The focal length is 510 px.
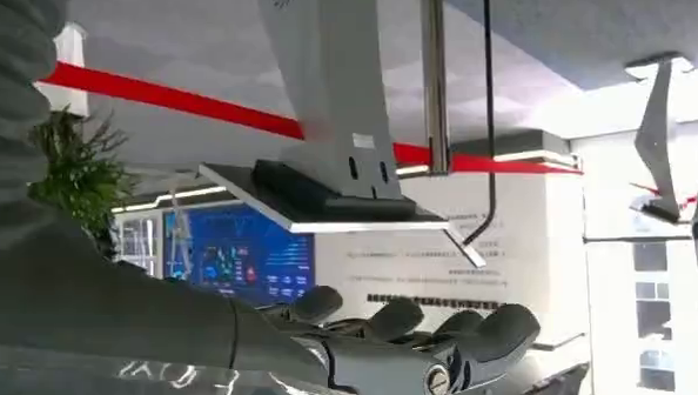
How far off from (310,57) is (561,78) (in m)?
2.910

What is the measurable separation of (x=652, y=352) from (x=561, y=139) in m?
2.360

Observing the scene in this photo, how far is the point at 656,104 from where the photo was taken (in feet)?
9.936

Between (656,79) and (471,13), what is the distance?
4.764 feet

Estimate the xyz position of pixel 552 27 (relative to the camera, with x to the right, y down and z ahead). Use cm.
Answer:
(108.9, -90.7, 264.3)

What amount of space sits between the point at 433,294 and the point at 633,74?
343.3 centimetres

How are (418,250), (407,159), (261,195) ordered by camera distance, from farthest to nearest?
1. (418,250)
2. (407,159)
3. (261,195)

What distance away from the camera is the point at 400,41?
9.190ft

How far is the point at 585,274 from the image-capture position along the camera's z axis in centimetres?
533.3

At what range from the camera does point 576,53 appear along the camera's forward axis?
298.7 cm

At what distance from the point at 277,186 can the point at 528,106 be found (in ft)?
12.074

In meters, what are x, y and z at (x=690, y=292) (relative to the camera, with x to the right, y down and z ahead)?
(3.283, 0.910, 4.624)

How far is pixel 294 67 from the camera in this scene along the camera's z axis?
1.112 meters

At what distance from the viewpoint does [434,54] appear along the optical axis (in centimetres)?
142.2

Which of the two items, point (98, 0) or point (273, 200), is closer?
point (273, 200)

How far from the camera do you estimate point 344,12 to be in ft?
3.674

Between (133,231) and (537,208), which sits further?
(133,231)

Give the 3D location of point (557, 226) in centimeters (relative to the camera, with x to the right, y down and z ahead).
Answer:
(218.0, 30.0, 515.6)

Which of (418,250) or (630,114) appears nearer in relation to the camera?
(630,114)

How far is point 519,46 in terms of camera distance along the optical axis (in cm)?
287.8

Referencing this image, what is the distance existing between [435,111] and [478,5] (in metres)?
1.257

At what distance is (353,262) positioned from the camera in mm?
6650

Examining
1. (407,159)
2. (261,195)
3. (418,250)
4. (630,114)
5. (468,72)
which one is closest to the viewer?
(261,195)
